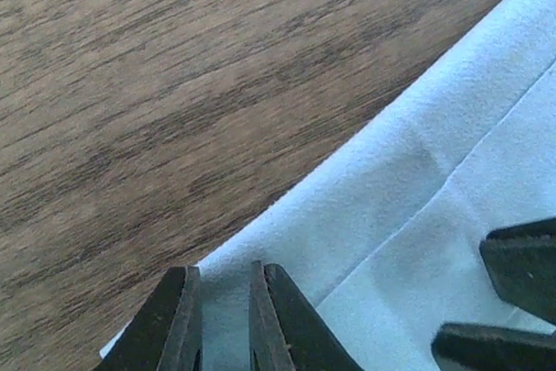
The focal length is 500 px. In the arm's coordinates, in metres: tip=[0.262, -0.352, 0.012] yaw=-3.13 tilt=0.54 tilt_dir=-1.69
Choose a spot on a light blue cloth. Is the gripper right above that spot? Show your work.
Light blue cloth: pixel (508, 134)
Where the gripper would land: (225, 292)
Gap right in the picture ~ 0.059 m
Gap up in the picture ~ 0.030 m
Picture right, in the arm's axes = (cos(yaw), sin(yaw)) = (cos(-3.13), sin(-3.13)) = (-1.000, -0.012)
Picture up, in the arm's axes = (-sin(yaw), cos(yaw)) = (0.012, -1.000)
Move = gap right * picture right + gap up * picture up = 0.059 * (-1.000, -0.012) + 0.030 * (0.012, -1.000) = (-0.059, -0.031) m
New position = tip + move = (0.262, -0.352) + (-0.059, -0.031) = (0.203, -0.383) m
Length of the move = sqrt((-0.059)**2 + (-0.031)**2) = 0.067 m
Lined up (within 0.02 m)? 0.067 >= 0.02, so no
